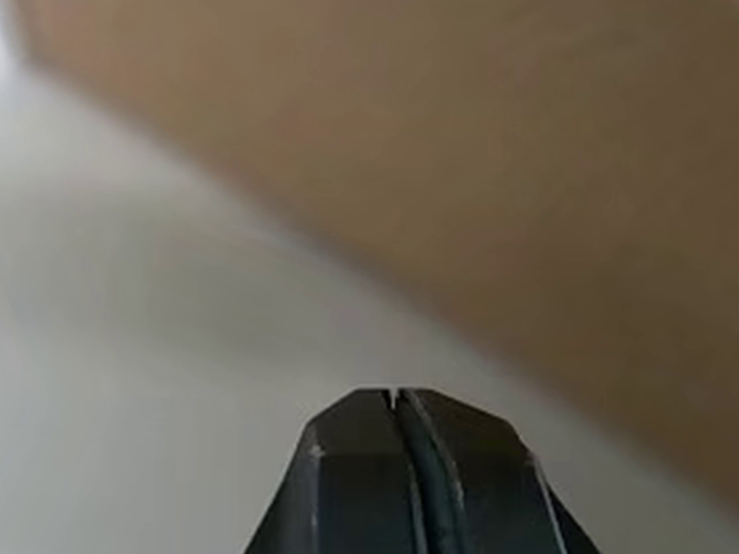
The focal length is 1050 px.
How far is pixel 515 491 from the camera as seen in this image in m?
0.071

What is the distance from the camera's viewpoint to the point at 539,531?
68 mm

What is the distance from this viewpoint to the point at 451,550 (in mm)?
67

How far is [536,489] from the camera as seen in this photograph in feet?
0.236
